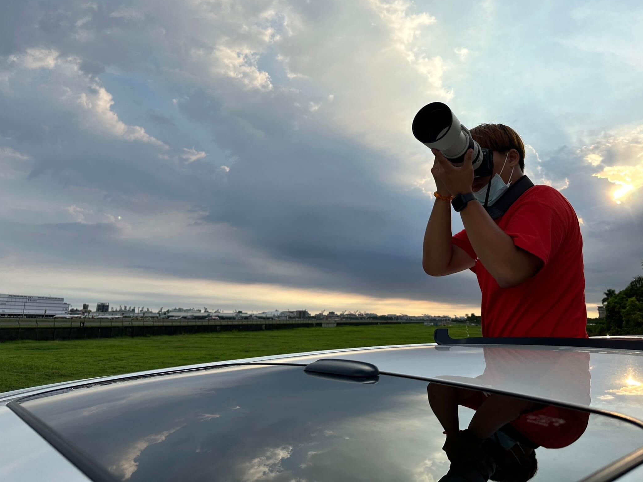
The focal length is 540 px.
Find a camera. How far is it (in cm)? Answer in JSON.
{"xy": [450, 138], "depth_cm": 156.0}
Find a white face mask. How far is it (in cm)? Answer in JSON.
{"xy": [494, 188], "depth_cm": 176.7}
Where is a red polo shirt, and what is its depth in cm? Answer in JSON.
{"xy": [550, 282], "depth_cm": 160.5}
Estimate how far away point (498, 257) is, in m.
1.461
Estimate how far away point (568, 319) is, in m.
1.597
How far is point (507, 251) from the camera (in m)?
1.453
